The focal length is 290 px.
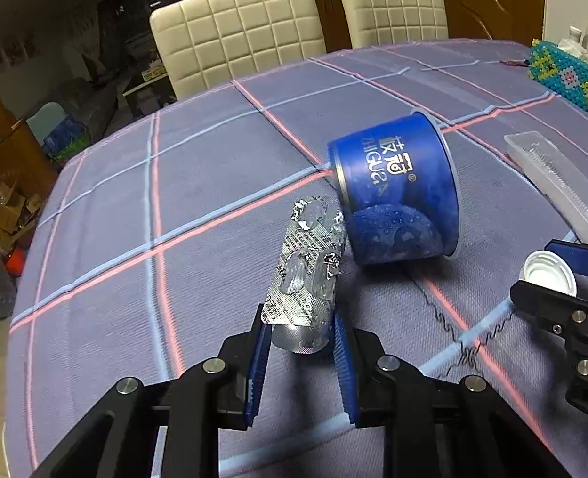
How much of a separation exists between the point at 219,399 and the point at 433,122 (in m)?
0.134

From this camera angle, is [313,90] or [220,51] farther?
[220,51]

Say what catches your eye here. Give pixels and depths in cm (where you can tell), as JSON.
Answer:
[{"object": "blue cup", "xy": [394, 195], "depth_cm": 11.3}, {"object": "silver blister pack", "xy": [308, 265], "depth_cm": 11.6}, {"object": "dark thread", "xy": [462, 342]}]

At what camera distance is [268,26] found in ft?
1.788

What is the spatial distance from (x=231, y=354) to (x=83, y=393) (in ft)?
0.487

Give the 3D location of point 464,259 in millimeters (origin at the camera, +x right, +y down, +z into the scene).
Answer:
(104, 13, 156)

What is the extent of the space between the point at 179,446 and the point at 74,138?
2.666 metres

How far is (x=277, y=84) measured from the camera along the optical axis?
40.1 cm

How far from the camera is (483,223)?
0.169 meters

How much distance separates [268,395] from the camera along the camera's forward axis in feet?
0.419

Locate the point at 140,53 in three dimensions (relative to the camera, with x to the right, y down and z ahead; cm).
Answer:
(-296.5, -353.6, 414.1)

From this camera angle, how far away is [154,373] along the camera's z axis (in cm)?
14.2

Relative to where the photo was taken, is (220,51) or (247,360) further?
(220,51)

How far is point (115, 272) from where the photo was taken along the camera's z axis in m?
0.202

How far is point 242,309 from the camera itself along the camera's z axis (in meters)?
0.163

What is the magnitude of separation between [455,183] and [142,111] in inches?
130.37

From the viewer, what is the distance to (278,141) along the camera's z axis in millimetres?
278

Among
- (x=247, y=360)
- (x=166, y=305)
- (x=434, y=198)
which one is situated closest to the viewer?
(x=247, y=360)
